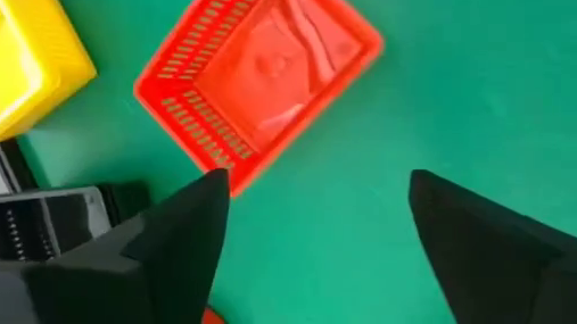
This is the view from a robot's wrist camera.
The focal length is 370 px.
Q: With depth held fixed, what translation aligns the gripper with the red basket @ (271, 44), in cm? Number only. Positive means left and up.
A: (3, 1)
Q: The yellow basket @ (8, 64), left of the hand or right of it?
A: left
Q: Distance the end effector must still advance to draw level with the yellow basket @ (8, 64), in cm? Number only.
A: 26
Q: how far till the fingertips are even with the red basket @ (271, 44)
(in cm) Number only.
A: 20
